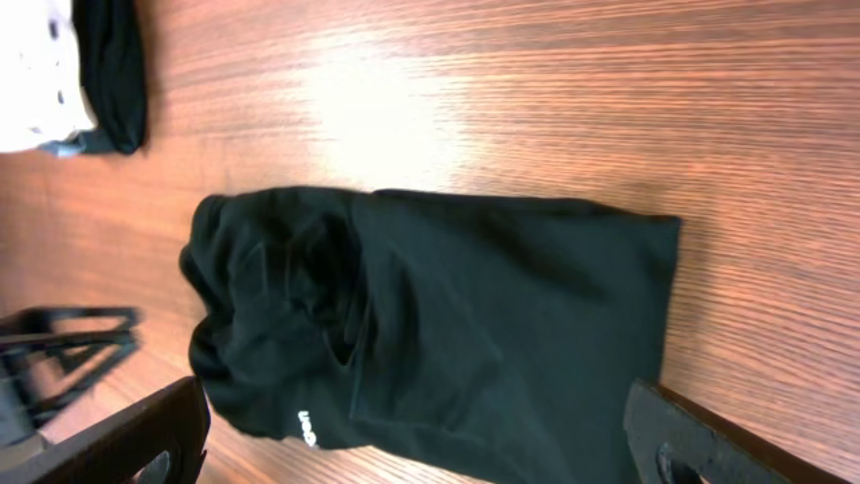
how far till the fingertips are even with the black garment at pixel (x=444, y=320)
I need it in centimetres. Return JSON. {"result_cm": 14.7}
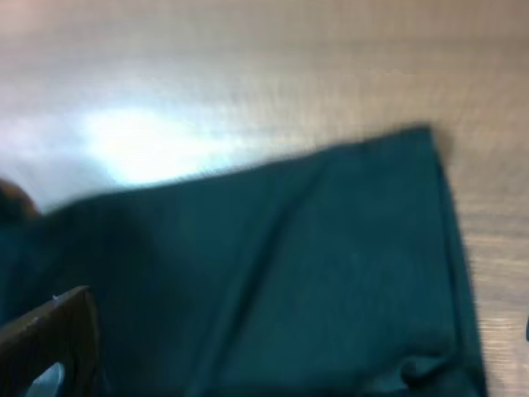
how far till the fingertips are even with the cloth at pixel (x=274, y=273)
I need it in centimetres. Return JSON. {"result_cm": 18.4}
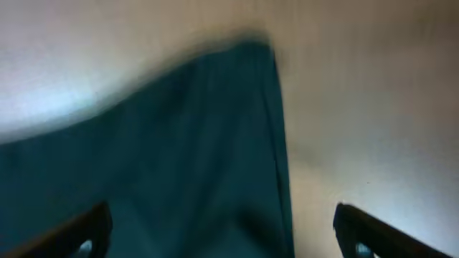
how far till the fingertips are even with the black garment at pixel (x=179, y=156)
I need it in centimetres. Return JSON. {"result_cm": 10.2}
